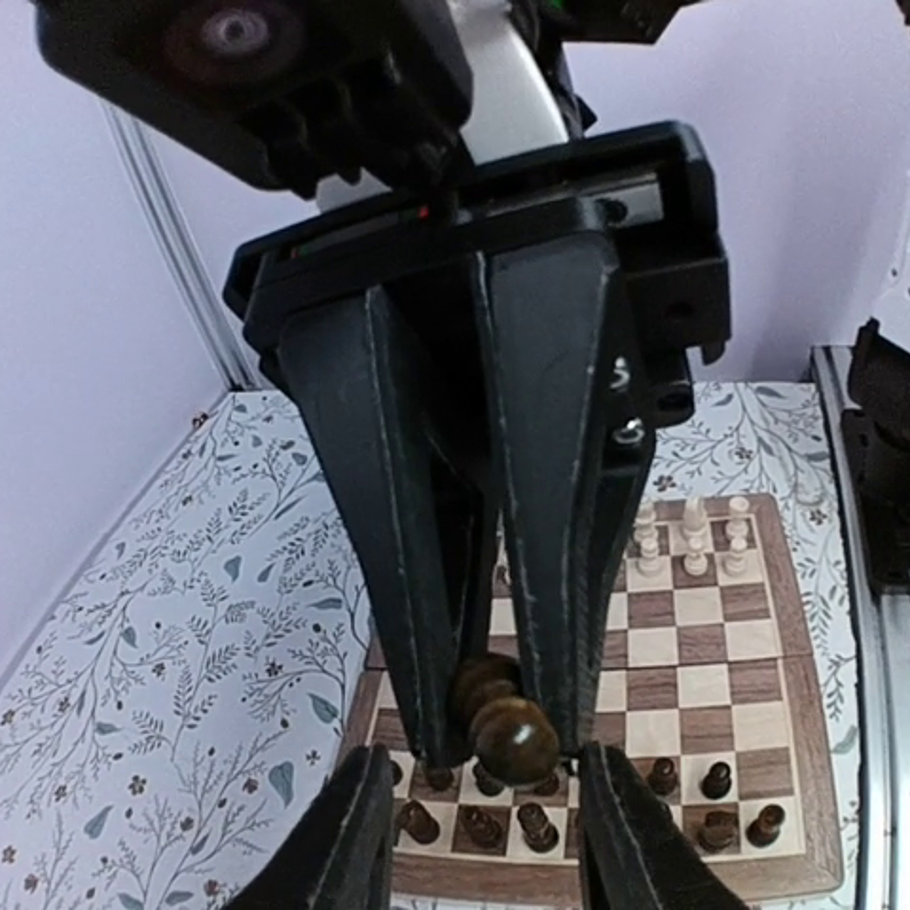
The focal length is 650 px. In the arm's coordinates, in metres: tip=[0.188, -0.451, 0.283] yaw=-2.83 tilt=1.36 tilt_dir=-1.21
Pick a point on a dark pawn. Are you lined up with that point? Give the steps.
Dark pawn: at (719, 782)
Where the gripper would land if lowered vertically: (485, 772)
Offset right in the picture ≈ 0.075 m
Offset up in the picture ≈ 0.082 m
Picture right, in the arm's axes = (cos(yaw), sin(yaw)) = (cos(-2.83), sin(-2.83)) = (-0.952, -0.307)
Picture up, in the arm's axes = (-sin(yaw), cos(yaw)) = (0.307, -0.952)
Move = offset right × picture right + offset up × picture up = 0.075 × (-0.952, -0.307) + 0.082 × (0.307, -0.952) = (-0.046, -0.101) m
Goal = tip + move = (0.188, -0.451) + (-0.046, -0.101) = (0.142, -0.552) m
Distance to move = √((-0.046)² + (-0.101)²) = 0.111 m
Lined up (within 0.02 m)? 0.111 ≥ 0.02, so no
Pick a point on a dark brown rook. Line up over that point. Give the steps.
Dark brown rook: at (416, 819)
Where the gripper would land if lowered vertically: (485, 772)
Offset right in the picture ≈ -0.086 m
Offset up in the picture ≈ 0.078 m, ignoring height (the point only appears below the landing spot because of the viewpoint)
Picture right, in the arm's axes = (cos(yaw), sin(yaw)) = (cos(-2.83), sin(-2.83)) = (-0.952, -0.307)
Picture up, in the arm's axes = (-sin(yaw), cos(yaw)) = (0.307, -0.952)
Move = offset right × picture right + offset up × picture up = -0.086 × (-0.952, -0.307) + 0.078 × (0.307, -0.952) = (0.106, -0.048) m
Goal = tip + move = (0.188, -0.451) + (0.106, -0.048) = (0.294, -0.499) m
Distance to move = √(0.106² + (-0.048)²) = 0.116 m
Lined up already (within 0.02 m)? 0.116 ≥ 0.02, so no
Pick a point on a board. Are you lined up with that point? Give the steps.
Board: at (709, 673)
Where the gripper would land if lowered vertically: (485, 772)
Offset right in the picture ≈ 0.084 m
Offset up in the picture ≈ 0.154 m
Picture right, in the arm's axes = (cos(yaw), sin(yaw)) = (cos(-2.83), sin(-2.83)) = (-0.952, -0.307)
Picture up, in the arm's axes = (-sin(yaw), cos(yaw)) = (0.307, -0.952)
Move = offset right × picture right + offset up × picture up = 0.084 × (-0.952, -0.307) + 0.154 × (0.307, -0.952) = (-0.033, -0.172) m
Goal = tip + move = (0.188, -0.451) + (-0.033, -0.172) = (0.155, -0.623) m
Distance to move = √((-0.033)² + (-0.172)²) = 0.175 m
Lined up (within 0.02 m)? 0.175 ≥ 0.02, so no
